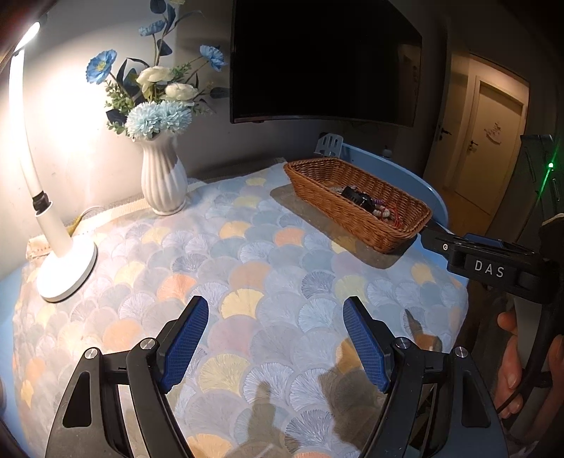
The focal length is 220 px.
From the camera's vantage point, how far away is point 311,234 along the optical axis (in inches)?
14.56

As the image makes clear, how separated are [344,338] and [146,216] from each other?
16.31 inches

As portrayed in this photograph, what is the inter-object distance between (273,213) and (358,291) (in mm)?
216

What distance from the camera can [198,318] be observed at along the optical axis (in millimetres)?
102

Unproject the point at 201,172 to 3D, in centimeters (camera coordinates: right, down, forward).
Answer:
(-18.8, -16.8, 49.6)

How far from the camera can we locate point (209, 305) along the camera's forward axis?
0.835ft

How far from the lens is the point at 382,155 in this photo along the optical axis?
874mm

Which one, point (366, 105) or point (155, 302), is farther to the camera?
point (366, 105)

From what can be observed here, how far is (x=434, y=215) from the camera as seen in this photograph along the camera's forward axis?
448 mm

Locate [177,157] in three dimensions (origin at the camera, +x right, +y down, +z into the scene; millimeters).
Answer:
(-187, -156, 356)

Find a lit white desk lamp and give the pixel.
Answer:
(65, 268)

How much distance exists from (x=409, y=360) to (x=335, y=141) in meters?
0.60

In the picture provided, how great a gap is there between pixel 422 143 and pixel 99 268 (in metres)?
1.81

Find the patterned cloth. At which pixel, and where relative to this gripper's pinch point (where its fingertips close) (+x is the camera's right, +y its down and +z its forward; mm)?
(247, 268), offset (-42, 4, 175)

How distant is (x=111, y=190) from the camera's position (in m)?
0.37

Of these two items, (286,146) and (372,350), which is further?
(286,146)

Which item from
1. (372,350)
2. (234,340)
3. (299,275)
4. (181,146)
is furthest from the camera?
(181,146)

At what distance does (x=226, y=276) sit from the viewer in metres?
0.29

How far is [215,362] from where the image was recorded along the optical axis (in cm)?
19.9
